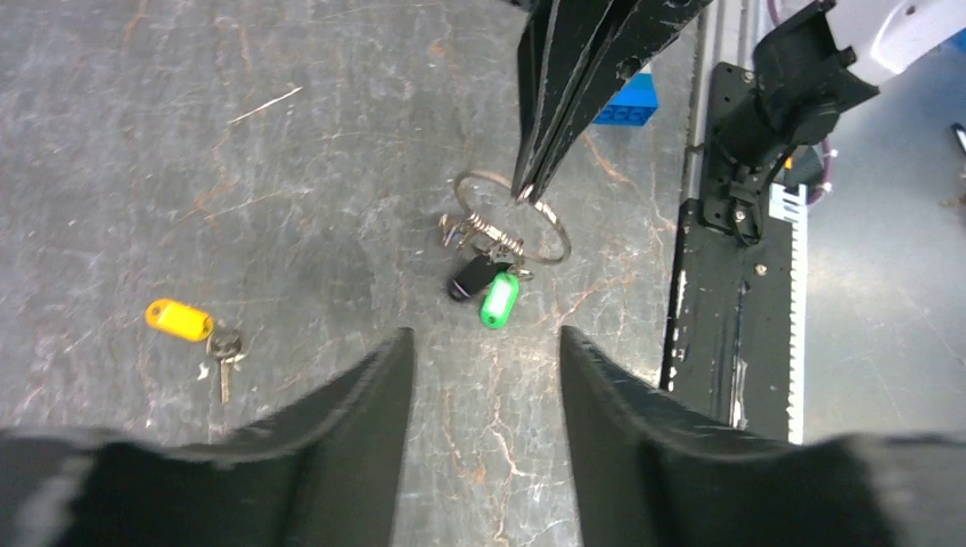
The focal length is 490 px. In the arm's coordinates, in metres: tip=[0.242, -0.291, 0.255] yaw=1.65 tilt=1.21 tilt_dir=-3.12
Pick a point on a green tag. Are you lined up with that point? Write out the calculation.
Green tag: at (499, 301)
Where the gripper would land, going straight down: (441, 401)
Gap right in the image ≈ 0.043 m
Gap up in the image ≈ 0.076 m
Image right, in the arm's axes = (cos(yaw), sin(yaw)) = (cos(1.65), sin(1.65)) = (-0.079, 0.997)
Image up, in the arm's axes = (-sin(yaw), cos(yaw)) = (-0.997, -0.079)
Move = gap right × image right + gap up × image up = 0.043 × (-0.079, 0.997) + 0.076 × (-0.997, -0.079) = (-0.079, 0.037) m
New position = tip + move = (0.242, -0.291) + (-0.079, 0.037) = (0.163, -0.254) m
Distance to move = √((-0.079)² + 0.037²) = 0.087 m
Lined up (within 0.02 m)? 0.087 ≥ 0.02, so no
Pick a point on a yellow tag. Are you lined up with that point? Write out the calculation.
Yellow tag: at (178, 320)
Where the gripper would land, going straight down: (441, 401)
Gap right in the image ≈ -0.194 m
Gap up in the image ≈ 0.056 m
Image right, in the arm's axes = (cos(yaw), sin(yaw)) = (cos(1.65), sin(1.65)) = (-0.079, 0.997)
Image up, in the arm's axes = (-sin(yaw), cos(yaw)) = (-0.997, -0.079)
Move = gap right × image right + gap up × image up = -0.194 × (-0.079, 0.997) + 0.056 × (-0.997, -0.079) = (-0.041, -0.198) m
New position = tip + move = (0.242, -0.291) + (-0.041, -0.198) = (0.201, -0.489) m
Distance to move = √((-0.041)² + (-0.198)²) = 0.202 m
Lined up (within 0.02 m)? 0.202 ≥ 0.02, so no
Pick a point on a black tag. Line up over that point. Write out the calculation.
Black tag: at (468, 277)
Where the gripper would land, going straight down: (441, 401)
Gap right in the image ≈ 0.019 m
Gap up in the image ≈ 0.097 m
Image right, in the arm's axes = (cos(yaw), sin(yaw)) = (cos(1.65), sin(1.65)) = (-0.079, 0.997)
Image up, in the arm's axes = (-sin(yaw), cos(yaw)) = (-0.997, -0.079)
Move = gap right × image right + gap up × image up = 0.019 × (-0.079, 0.997) + 0.097 × (-0.997, -0.079) = (-0.098, 0.011) m
New position = tip + move = (0.242, -0.291) + (-0.098, 0.011) = (0.144, -0.280) m
Distance to move = √((-0.098)² + 0.011²) = 0.099 m
Lined up before the move (within 0.02 m)? 0.099 ≥ 0.02, so no
